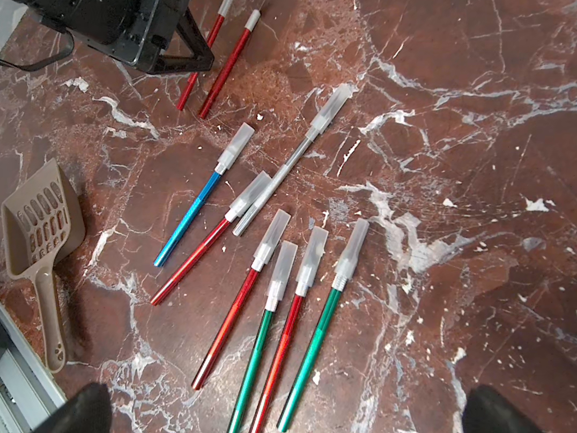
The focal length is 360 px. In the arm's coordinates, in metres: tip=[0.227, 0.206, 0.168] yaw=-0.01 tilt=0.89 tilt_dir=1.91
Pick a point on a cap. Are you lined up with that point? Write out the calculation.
Cap: pixel (315, 247)
Where the gripper would land, going straight down: (381, 362)
Error right in the picture ≈ -0.040 m
Error up in the picture ≈ 0.071 m
Picture right, in the arm's axes = (cos(yaw), sin(yaw)) = (cos(-0.01), sin(-0.01)) = (1.000, -0.010)
Picture up, in the arm's axes = (-sin(yaw), cos(yaw)) = (0.010, 1.000)
Move = error right · picture right + error up · picture up = -0.040 · (1.000, -0.010) + 0.071 · (0.010, 1.000) = (-0.039, 0.071) m
New position = tip + move = (0.227, 0.206) + (-0.039, 0.071) = (0.188, 0.277) m
Distance to move = √((-0.039)² + 0.071²) = 0.081 m
Lined up (within 0.02 m)? 0.081 ≥ 0.02, so no
